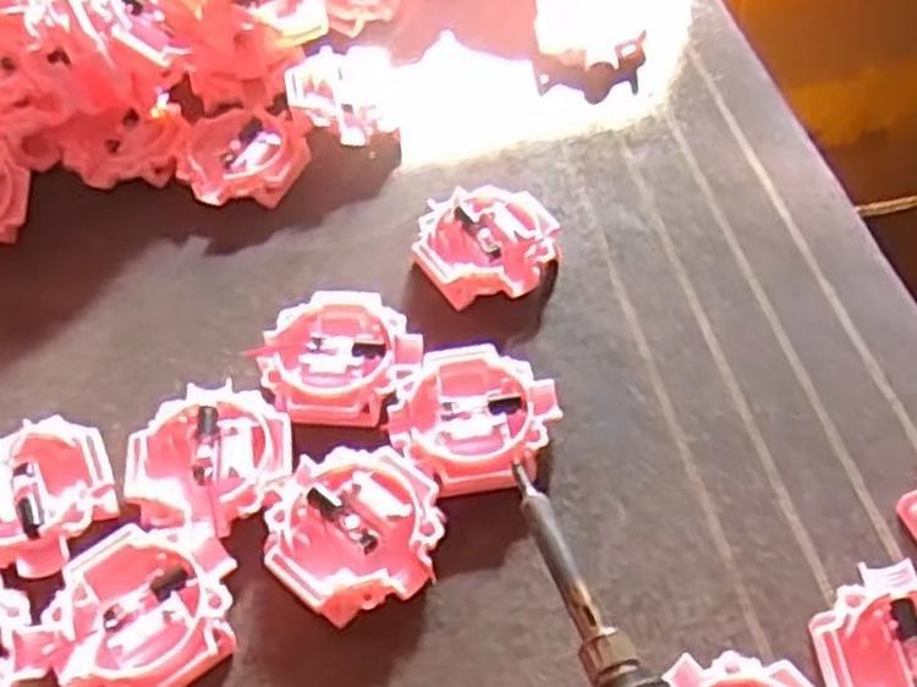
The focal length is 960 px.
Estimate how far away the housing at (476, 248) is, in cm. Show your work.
Opposite edges: (411, 248), (559, 247)
Physical span ≈ 5.7 cm
Apparent span = sqrt((559 - 411)^2 + (248 - 247)^2) = 148 px
Depth = focal length * physical span / apparent span = 960 * 5.7 / 148 = 37.0 cm
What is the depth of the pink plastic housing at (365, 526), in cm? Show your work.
Opposite edges: (264, 520), (445, 520)
Physical span ≈ 5.6 cm
Apparent span = 445 - 264 = 181 px
Depth = focal length * physical span / apparent span = 960 * 5.6 / 181 = 29.7 cm
